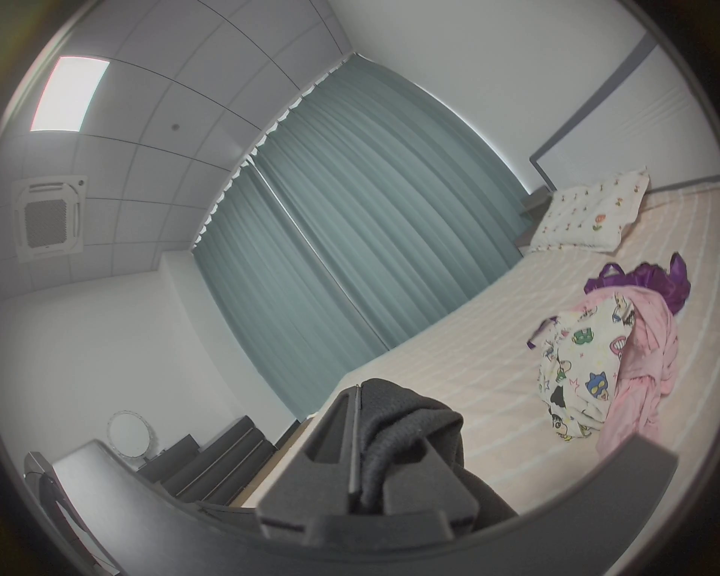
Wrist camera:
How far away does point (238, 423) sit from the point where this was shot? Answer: About 1.64 metres
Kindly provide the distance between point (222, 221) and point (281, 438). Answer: About 2.75 metres
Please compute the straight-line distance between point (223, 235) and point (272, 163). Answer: About 1.06 metres
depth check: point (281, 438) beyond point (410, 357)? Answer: Yep
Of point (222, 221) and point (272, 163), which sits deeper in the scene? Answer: Point (222, 221)
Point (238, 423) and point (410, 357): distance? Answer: About 2.05 metres
